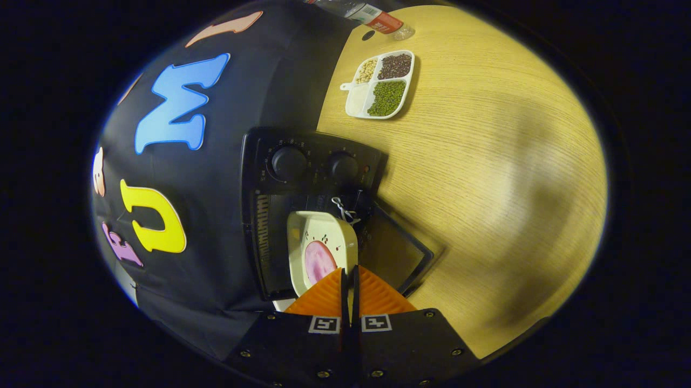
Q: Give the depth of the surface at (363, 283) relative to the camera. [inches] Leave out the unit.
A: 4.3
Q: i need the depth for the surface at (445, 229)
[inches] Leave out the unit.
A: 6.9
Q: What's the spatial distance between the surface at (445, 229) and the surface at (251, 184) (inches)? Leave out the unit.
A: 8.7
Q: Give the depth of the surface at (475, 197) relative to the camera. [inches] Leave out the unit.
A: 5.6
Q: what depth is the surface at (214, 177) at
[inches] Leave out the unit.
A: 15.1
